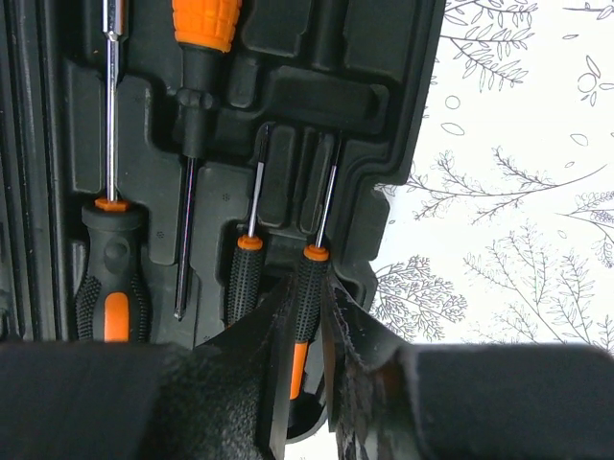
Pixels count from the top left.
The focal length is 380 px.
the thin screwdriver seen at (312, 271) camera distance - 17.2 cm
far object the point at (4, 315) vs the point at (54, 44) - The point at (4, 315)
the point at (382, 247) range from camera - 19.0 cm
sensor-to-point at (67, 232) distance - 17.2 cm
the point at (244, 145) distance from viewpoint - 16.7 cm
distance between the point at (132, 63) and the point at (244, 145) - 5.5 cm
